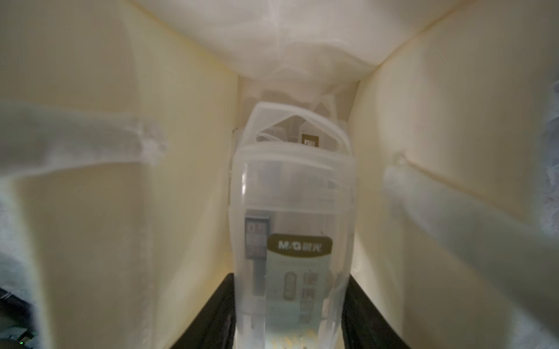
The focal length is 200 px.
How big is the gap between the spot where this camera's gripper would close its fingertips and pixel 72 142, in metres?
0.091

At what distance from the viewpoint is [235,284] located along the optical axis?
79 mm

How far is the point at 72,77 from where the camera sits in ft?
0.147

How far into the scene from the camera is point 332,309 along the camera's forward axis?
0.249ft

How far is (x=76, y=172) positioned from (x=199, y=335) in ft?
0.181

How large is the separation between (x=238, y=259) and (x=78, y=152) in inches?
2.18

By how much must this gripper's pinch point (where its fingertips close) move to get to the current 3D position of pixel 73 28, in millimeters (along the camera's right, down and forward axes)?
(-48, -81, -51)

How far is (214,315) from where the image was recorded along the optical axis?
0.230 ft

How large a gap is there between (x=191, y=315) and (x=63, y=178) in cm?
10.2

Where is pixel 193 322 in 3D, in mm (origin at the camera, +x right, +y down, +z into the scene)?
(-30, 47, 66)

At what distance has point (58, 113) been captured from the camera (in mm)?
43

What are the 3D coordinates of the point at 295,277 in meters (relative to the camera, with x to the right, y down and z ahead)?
(0.004, 0.036, 0.071)

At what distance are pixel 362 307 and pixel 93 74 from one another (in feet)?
0.347

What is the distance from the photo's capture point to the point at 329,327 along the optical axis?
0.252ft

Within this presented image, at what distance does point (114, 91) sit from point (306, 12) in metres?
0.062

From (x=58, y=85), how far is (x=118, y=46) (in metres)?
0.018

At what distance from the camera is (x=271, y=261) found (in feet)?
0.232

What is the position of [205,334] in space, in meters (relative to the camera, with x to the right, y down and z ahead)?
(-0.025, 0.048, 0.063)

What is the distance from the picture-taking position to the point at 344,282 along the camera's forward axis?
78 mm

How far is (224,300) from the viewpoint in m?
0.078
